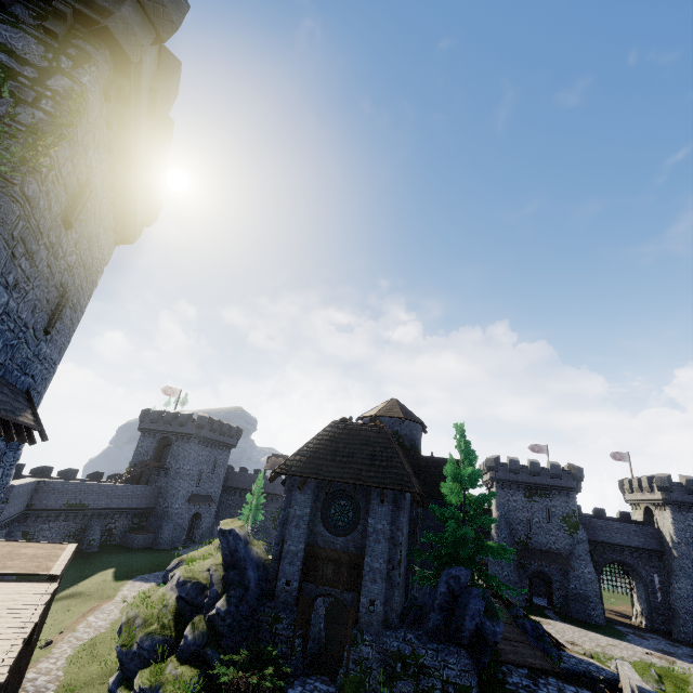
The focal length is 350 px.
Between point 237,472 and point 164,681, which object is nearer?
point 164,681

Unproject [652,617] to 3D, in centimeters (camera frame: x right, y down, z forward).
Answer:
(3642, 3229, 4125)

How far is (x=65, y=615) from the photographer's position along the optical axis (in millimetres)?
24016

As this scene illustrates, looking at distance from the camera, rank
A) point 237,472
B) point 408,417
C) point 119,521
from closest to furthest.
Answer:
point 408,417, point 119,521, point 237,472

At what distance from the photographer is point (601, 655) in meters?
28.4

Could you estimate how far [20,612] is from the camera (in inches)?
358

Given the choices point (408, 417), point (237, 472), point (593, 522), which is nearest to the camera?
point (408, 417)

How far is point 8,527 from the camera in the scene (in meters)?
30.6

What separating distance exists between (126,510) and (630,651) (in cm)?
5387

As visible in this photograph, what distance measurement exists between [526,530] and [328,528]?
40698mm

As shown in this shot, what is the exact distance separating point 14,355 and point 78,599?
2820cm

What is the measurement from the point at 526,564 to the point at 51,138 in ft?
185

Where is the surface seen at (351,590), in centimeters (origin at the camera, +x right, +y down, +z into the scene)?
(21, 1059, 1503)

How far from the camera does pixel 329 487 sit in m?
16.4

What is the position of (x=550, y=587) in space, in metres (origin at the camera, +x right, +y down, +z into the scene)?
(25.09, 29.62, 42.59)

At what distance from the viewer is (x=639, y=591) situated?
43.9 m

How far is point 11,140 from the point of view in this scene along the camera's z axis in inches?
291

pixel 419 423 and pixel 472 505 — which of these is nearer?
pixel 472 505

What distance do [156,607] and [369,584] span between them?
388 inches

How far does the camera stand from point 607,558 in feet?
146

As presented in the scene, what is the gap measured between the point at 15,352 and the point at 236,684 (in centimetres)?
1365

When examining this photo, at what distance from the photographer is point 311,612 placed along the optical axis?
15.0 m

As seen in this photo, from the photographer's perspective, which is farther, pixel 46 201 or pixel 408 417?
pixel 408 417
